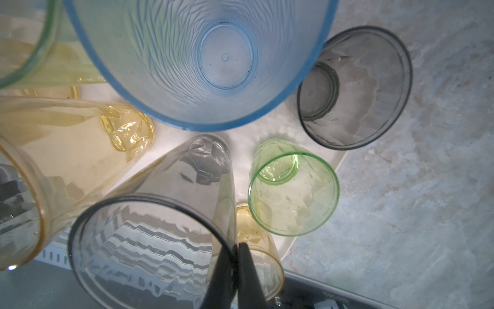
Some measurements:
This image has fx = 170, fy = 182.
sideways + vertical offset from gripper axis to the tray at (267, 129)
Right by 3.5 centimetres, up by 2.1 centimetres
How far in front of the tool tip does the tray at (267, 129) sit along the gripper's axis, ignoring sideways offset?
13.3 centimetres
